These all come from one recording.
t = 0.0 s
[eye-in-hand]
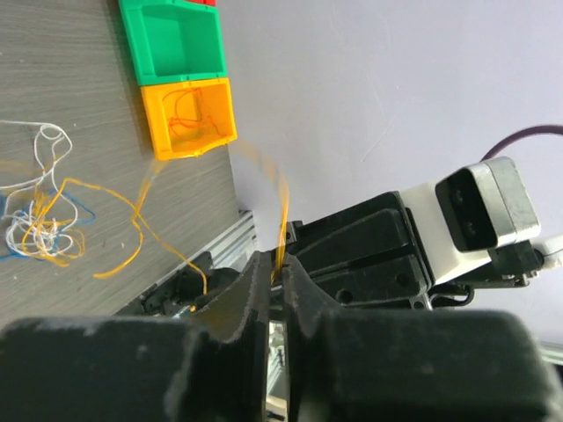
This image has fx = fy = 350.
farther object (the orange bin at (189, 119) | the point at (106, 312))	orange bin at (189, 119)
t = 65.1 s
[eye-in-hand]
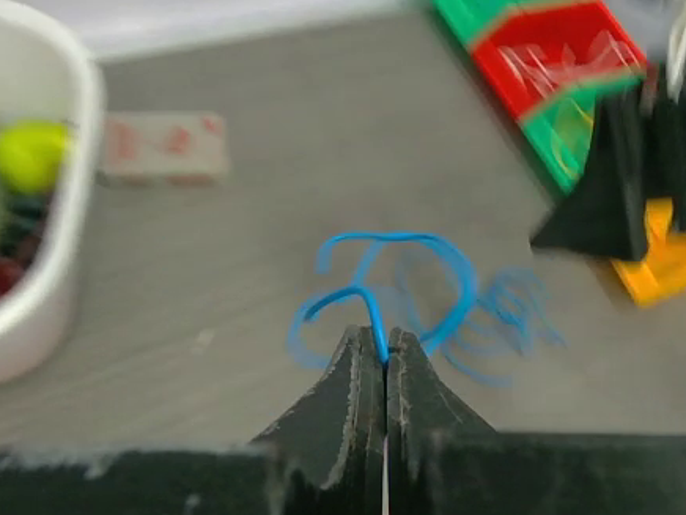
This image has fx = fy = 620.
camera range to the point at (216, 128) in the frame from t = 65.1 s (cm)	61.3
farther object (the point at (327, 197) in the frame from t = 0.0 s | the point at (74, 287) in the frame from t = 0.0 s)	point at (327, 197) in the frame from t = 0.0 s
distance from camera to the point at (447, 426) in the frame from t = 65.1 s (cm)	8.5
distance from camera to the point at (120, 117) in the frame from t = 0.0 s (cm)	54.1
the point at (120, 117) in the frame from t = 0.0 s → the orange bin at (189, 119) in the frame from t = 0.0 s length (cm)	16.2
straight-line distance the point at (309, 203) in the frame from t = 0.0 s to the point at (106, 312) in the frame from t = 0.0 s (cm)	50.0
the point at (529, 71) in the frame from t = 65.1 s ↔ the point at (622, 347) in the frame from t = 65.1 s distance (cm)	34.1
